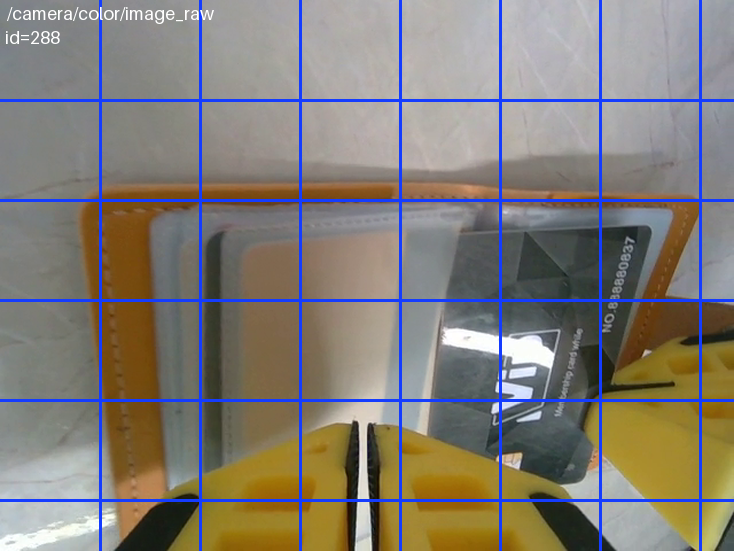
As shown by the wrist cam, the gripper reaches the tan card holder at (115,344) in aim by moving up.
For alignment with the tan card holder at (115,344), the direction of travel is left.
